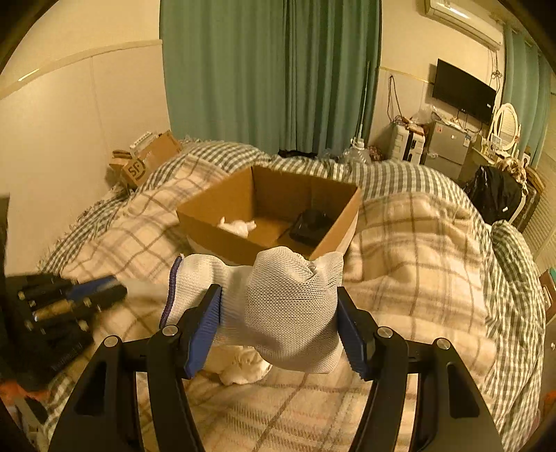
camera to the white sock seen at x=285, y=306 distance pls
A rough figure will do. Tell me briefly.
Approximately 94 millimeters.
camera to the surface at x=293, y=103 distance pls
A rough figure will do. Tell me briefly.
Approximately 1976 millimeters.
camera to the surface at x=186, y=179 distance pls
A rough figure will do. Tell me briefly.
Approximately 445 millimeters.
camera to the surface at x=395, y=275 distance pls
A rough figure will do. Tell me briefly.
Approximately 245 millimeters.
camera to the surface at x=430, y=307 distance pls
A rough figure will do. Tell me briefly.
Approximately 194 millimeters.
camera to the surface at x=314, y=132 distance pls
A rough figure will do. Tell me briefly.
Approximately 2171 millimeters.
